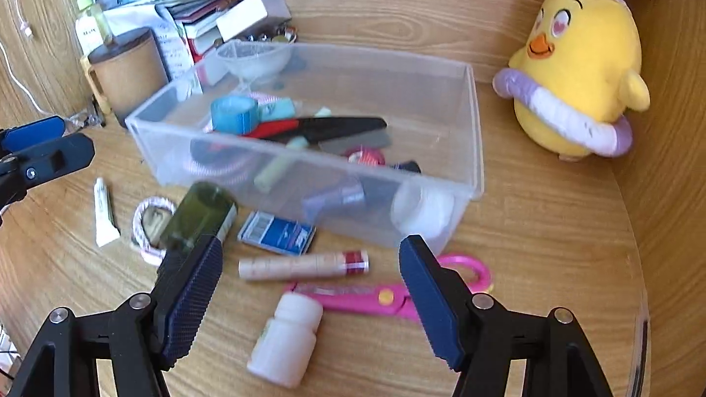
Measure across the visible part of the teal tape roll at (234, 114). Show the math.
True size ~ 3.8 cm
Opposite edges: (211, 115), (259, 115)
Size in the image = 259 - 211 = 48 px
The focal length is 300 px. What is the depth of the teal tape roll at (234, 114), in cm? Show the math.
Depth = focal length * true size / size in the image = 300 * 3.8 / 48 = 23.8 cm
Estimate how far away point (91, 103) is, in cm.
42.1
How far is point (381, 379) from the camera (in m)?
0.13
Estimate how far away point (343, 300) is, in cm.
16.8
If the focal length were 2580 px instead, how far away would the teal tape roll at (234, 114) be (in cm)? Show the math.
Depth = focal length * true size / size in the image = 2580 * 3.8 / 48 = 204.2 cm
